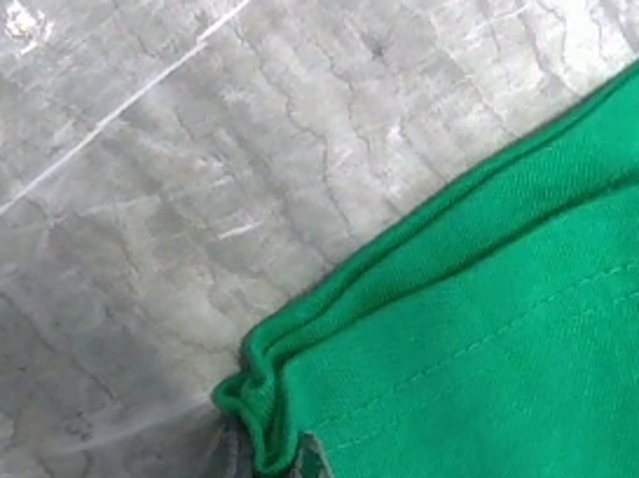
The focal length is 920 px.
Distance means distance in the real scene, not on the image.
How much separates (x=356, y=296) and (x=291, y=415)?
0.89 inches

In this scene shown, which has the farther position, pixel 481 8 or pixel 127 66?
pixel 481 8

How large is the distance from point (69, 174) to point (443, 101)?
0.061 metres

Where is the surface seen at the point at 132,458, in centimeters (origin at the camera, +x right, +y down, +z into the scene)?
(-3.0, 3.5, 14.3)

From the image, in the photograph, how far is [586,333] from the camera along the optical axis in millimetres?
170

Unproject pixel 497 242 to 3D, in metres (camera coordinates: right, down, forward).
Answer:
(0.031, 0.001, 0.162)

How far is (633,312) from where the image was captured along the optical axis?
172mm

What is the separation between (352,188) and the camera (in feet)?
0.490

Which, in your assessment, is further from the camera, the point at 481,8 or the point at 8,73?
the point at 481,8

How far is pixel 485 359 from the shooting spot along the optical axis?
16.4cm

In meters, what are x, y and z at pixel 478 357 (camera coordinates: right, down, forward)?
(0.029, 0.021, 0.164)

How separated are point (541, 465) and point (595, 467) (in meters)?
0.013

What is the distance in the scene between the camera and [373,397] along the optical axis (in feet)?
0.516

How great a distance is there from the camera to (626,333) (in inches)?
6.81

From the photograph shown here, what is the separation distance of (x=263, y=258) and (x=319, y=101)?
2.6 cm

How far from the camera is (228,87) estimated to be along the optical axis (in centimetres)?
13.8

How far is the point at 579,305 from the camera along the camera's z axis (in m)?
0.169

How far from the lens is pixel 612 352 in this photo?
6.81 inches

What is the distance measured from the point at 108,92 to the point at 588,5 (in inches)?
3.27

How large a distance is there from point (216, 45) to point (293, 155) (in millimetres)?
20

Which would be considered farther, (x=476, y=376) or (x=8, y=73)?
(x=476, y=376)
